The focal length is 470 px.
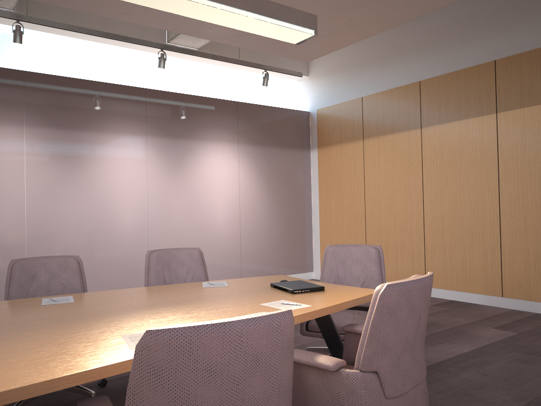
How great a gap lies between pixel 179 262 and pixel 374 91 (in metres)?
4.73

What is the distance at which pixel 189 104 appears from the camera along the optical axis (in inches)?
279

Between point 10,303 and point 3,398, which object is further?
point 10,303

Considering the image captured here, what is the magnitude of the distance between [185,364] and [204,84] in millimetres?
6872

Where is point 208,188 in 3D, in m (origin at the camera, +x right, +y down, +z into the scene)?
(-0.95, -0.22, 7.25)

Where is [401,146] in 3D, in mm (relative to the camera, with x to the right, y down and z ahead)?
(1928, -830, 6907)

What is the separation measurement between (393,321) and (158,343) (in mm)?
1038

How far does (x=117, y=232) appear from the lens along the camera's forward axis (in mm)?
6386

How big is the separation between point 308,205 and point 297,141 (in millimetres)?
1162

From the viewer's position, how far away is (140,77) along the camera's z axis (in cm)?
698

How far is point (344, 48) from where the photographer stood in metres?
7.83

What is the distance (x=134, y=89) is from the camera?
6589mm

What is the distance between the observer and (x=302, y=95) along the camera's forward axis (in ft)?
28.5

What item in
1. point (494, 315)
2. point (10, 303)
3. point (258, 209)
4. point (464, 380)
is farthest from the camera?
point (258, 209)

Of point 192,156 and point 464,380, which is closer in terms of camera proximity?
point 464,380

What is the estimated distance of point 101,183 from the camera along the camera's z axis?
20.6ft

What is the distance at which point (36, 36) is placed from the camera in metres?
6.15

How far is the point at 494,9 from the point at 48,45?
5.74m

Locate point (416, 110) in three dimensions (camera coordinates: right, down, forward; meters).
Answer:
(2.09, -1.32, 6.69)

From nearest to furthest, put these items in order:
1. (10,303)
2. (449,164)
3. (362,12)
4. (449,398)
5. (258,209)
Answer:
(10,303)
(449,398)
(362,12)
(449,164)
(258,209)

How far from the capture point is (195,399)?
4.12 feet

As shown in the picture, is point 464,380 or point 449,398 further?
point 464,380

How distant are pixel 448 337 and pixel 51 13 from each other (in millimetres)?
6003
